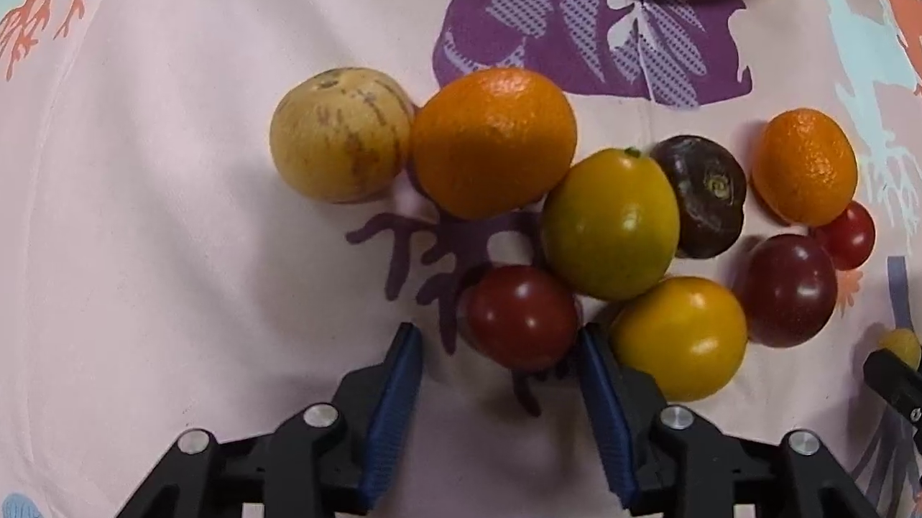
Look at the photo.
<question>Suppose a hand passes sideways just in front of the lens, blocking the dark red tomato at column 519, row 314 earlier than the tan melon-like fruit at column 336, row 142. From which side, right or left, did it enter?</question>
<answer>Right.</answer>
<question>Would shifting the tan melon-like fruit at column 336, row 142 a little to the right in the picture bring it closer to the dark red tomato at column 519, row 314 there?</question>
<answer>Yes.</answer>
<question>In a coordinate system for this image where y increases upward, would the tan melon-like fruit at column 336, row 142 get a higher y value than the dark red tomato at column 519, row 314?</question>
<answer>Yes.</answer>
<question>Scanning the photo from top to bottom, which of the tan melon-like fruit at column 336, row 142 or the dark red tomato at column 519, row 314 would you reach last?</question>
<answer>The dark red tomato.</answer>
